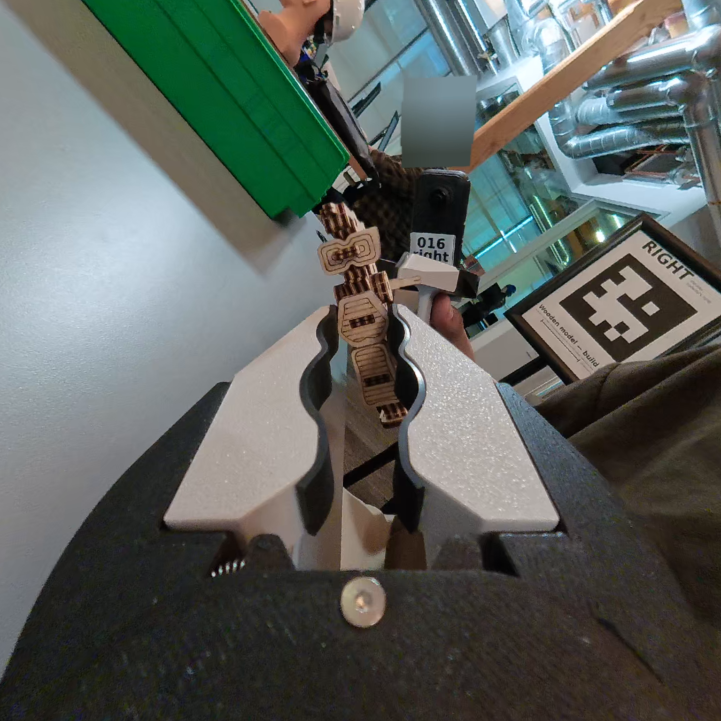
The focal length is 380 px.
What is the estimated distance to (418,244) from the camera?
325 millimetres

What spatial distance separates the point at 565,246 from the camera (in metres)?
4.21

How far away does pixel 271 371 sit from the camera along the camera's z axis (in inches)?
3.88

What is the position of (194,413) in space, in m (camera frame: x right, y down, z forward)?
(-0.037, 0.011, 0.086)

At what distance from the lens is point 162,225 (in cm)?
22.5

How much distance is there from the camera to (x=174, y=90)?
0.35 metres

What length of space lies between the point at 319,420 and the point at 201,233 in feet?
0.72

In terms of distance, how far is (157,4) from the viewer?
0.31 m

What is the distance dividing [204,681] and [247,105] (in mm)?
421

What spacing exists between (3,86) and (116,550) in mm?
239

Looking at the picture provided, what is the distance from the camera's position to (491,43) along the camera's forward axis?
166.24 inches

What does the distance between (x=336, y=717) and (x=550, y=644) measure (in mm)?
27

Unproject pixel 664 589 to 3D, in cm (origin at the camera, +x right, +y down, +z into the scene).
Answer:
(4.5, 3.3, 5.6)

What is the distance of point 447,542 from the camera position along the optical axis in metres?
0.06

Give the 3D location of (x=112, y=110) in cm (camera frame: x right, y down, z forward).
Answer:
(-16.9, -17.3, 25.5)

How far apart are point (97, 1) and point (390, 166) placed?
1.70m

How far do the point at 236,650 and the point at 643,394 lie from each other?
38.7 centimetres

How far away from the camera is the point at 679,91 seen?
2.02 m
